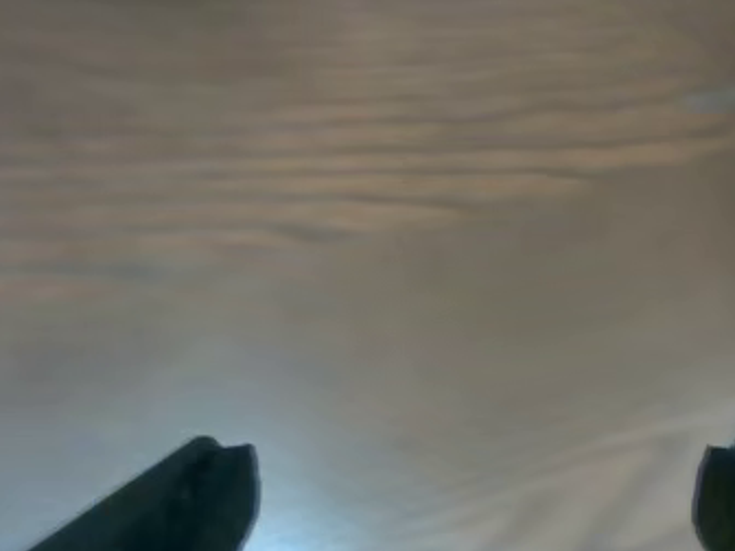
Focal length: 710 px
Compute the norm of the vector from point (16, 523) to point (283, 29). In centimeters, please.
Looks like 26.8 centimeters.
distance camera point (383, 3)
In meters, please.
I'd estimate 0.414 meters.
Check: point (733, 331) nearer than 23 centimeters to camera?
no
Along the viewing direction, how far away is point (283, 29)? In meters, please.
Roughly 0.394 meters.
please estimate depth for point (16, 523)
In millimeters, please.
Close to 342 millimeters.
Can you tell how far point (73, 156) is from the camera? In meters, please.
I'd say 0.357 meters.
